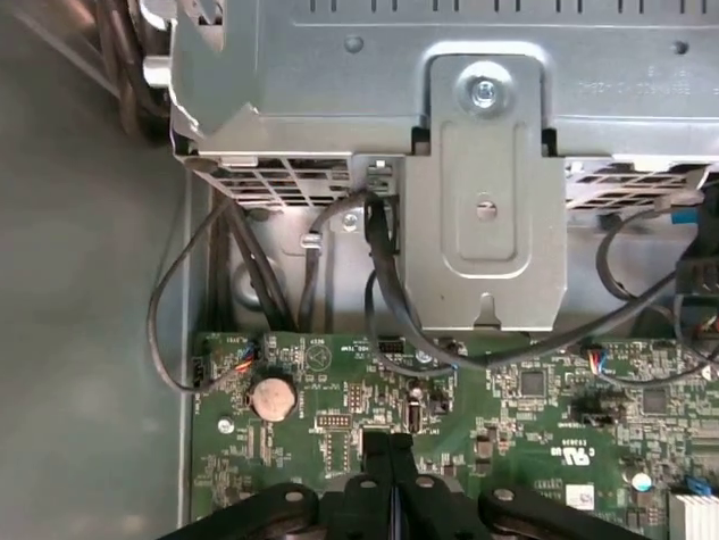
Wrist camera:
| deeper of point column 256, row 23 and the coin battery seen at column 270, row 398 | The coin battery seen at column 270, row 398 |
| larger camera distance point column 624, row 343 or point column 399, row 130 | Point column 624, row 343 |
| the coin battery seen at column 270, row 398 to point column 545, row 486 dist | 5.4 inches |
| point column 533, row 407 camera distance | 8.4 inches |
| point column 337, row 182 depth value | 6.9 inches |
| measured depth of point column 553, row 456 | 8.3 inches |
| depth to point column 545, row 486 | 8.3 inches |
